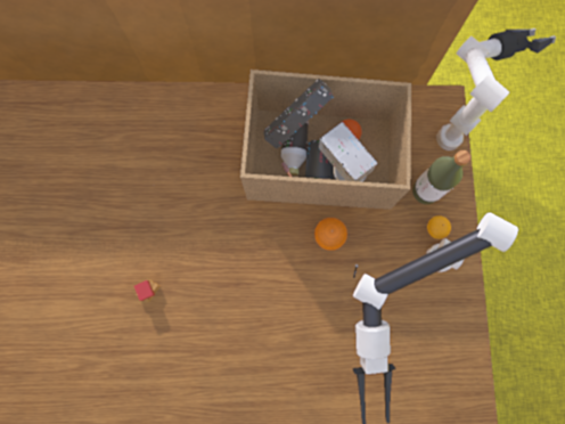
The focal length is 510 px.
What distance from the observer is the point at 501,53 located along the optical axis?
1171mm

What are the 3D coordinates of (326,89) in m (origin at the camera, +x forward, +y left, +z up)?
(1.171, -0.101, 0.283)

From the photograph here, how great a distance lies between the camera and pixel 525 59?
236.6 centimetres

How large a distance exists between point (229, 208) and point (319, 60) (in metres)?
0.640

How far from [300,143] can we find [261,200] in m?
0.179

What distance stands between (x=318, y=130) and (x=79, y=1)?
713mm

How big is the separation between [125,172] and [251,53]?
569mm

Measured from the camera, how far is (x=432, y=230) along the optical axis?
4.258 ft

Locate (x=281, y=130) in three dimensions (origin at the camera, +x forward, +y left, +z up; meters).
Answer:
(1.227, 0.001, 0.196)

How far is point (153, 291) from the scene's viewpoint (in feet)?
4.206

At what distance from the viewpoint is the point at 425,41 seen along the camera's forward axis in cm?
154.8

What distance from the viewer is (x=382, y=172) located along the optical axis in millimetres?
1371

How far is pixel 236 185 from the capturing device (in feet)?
4.490

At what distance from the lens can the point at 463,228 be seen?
134.2 cm

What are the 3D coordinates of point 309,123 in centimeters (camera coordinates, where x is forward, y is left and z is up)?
(140.0, -7.4, 24.3)

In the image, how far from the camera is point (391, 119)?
137.9 centimetres
